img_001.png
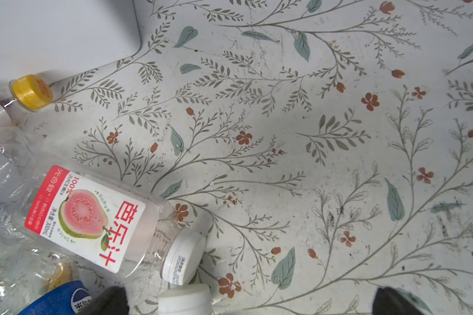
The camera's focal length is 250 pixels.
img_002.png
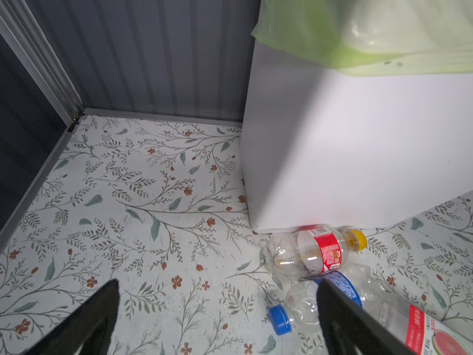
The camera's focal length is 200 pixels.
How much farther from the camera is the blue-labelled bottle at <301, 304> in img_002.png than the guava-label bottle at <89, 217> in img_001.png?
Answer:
61 mm
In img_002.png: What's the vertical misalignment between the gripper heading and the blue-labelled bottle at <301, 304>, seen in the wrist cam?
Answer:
166 mm down
